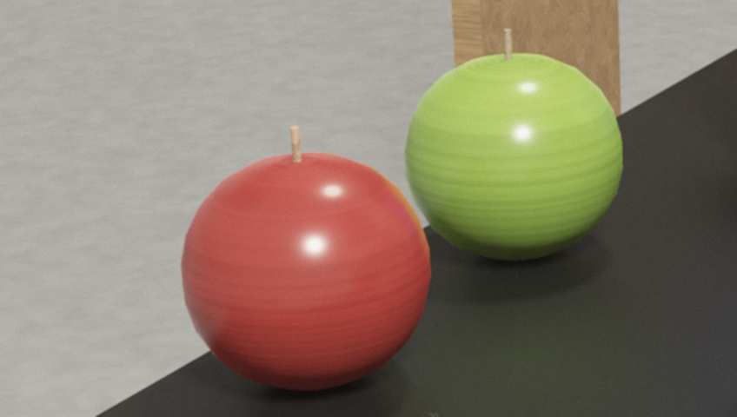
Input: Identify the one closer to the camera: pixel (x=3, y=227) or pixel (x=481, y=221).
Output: Pixel (x=481, y=221)
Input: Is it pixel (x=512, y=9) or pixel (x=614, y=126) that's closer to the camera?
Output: Pixel (x=614, y=126)
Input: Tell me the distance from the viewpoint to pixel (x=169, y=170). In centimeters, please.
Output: 401cm
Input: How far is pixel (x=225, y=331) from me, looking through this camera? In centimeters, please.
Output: 57cm
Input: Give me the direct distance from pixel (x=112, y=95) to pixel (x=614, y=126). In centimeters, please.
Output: 403cm
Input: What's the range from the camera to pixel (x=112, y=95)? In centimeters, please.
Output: 463cm
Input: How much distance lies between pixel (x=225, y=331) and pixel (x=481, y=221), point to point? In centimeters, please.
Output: 13cm
